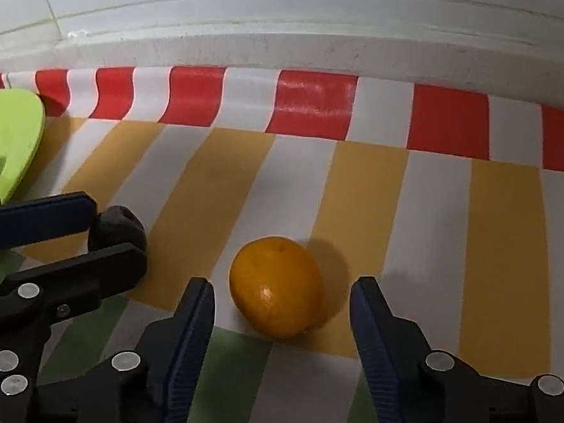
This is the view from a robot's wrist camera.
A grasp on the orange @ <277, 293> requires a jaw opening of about 0.031 metres.
